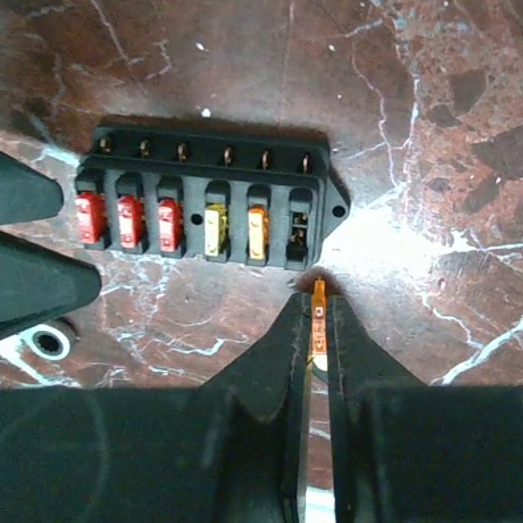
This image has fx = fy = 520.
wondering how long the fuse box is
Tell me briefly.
103mm or so.
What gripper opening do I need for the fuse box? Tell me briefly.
My estimate is 48mm.
